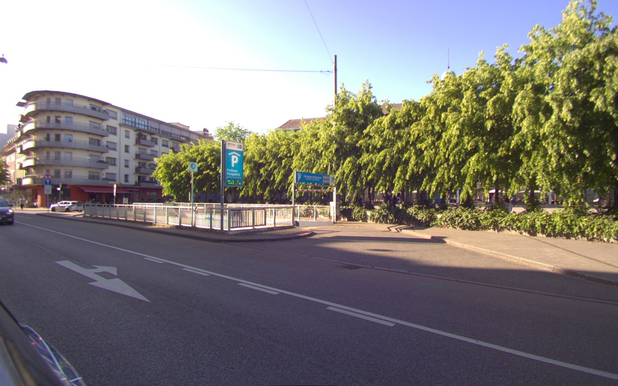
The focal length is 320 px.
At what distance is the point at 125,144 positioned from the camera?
6204 centimetres

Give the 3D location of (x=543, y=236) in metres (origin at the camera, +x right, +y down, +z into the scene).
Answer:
(8.95, 1.61, 12.02)

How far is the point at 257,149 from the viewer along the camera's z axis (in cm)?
2790

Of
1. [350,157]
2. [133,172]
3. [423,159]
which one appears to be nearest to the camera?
[423,159]

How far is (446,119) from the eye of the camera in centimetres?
1397

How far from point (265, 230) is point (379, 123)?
28.5ft

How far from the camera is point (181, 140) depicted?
255 ft

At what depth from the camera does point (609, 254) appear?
27.9 ft

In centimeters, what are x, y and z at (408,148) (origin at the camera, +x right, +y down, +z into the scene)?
(540, -216, 1660)

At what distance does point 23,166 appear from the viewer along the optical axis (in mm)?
56342

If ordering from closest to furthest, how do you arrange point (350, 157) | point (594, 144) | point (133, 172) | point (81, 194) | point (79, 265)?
point (79, 265)
point (594, 144)
point (350, 157)
point (81, 194)
point (133, 172)

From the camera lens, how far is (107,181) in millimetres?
56520

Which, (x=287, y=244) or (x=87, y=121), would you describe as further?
(x=87, y=121)

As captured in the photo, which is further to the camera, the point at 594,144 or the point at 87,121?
the point at 87,121

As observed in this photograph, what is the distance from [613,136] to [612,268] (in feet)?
17.5

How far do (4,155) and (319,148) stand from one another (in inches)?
3490

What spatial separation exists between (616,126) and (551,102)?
1.92 metres

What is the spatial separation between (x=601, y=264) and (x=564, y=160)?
7.40m

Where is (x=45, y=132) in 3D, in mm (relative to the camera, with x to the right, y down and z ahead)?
(-41586, -9242, 51554)

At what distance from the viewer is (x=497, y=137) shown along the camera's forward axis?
12827mm

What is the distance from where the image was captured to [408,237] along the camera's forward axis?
41.9ft

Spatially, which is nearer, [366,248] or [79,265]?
[79,265]

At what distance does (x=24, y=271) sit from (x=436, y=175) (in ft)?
50.0
